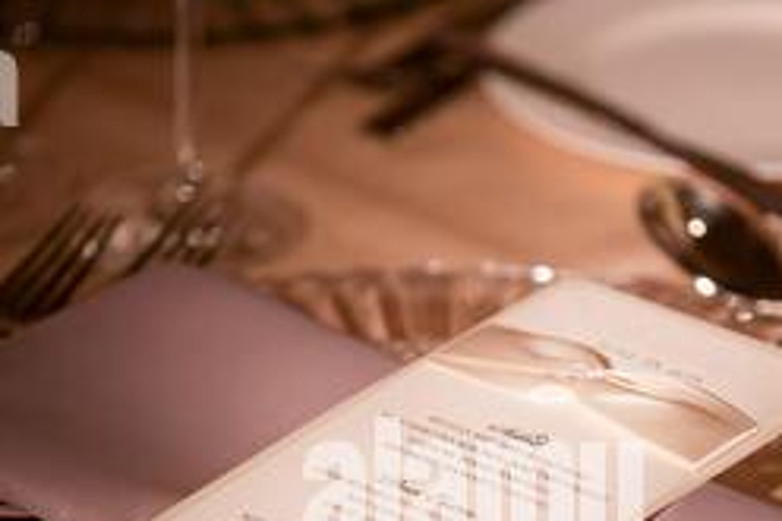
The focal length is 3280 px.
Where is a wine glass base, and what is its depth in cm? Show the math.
Position in the image: (197, 219)
Opposite edges: (83, 197), (304, 228)
Span in the image = sqrt((304 - 83)^2 + (228 - 197)^2) = 223 px
True span: about 7.8 cm
Distance from the camera = focal length * true span / span in the image = 3280 * 7.8 / 223 = 114.7 cm
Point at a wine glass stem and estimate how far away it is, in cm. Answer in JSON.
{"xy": [184, 67], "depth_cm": 114.4}
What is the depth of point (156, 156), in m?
1.203
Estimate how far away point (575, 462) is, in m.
0.959
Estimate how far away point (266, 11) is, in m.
1.291
